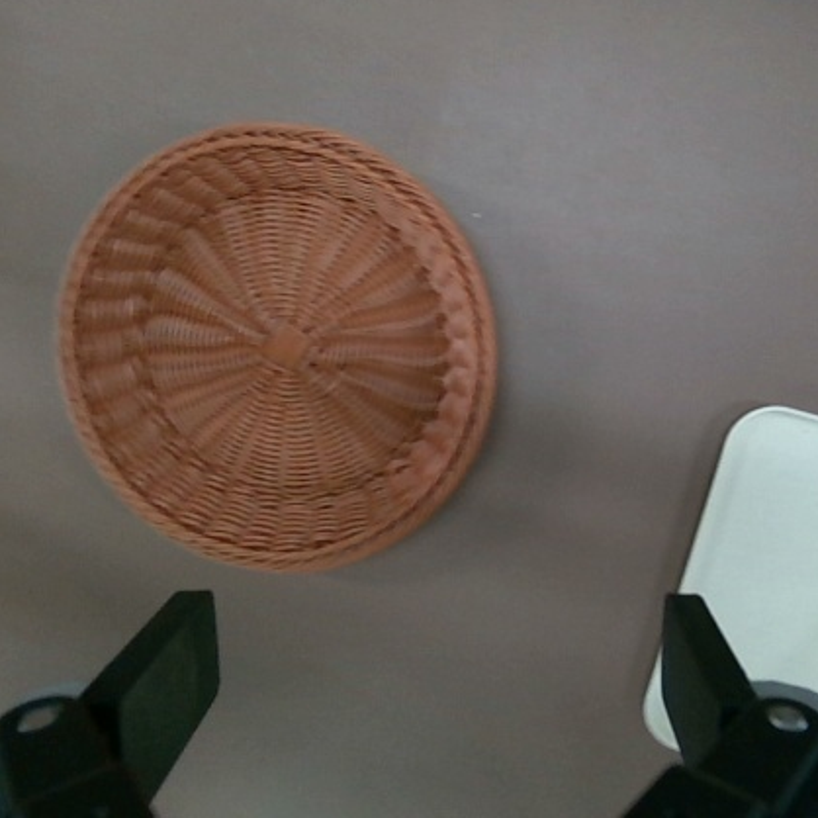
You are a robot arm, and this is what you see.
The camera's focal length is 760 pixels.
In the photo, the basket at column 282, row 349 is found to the left of the gripper.
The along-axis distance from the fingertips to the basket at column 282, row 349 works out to 373 millimeters.
